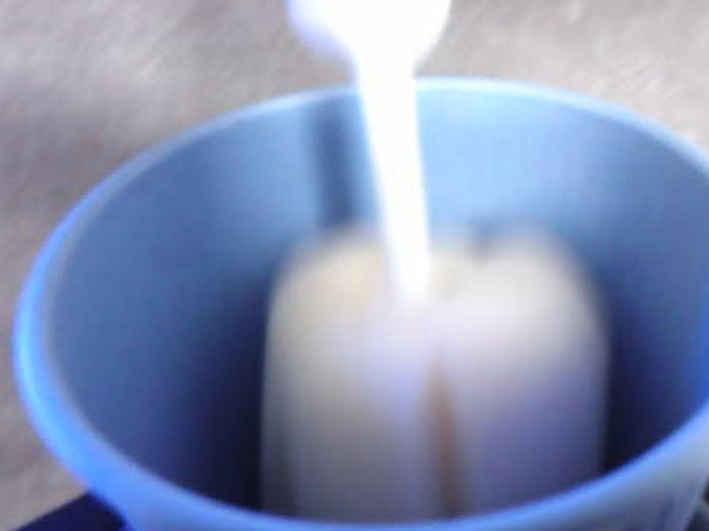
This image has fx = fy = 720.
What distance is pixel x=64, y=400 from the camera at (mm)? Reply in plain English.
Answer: The z-distance from the camera to pixel x=64, y=400 is 64 mm.
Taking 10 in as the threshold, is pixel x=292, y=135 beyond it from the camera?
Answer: no
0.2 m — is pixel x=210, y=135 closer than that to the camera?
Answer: yes
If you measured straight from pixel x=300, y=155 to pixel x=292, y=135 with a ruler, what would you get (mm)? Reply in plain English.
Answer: Straight-line distance, pixel x=300, y=155 to pixel x=292, y=135: 4 mm.
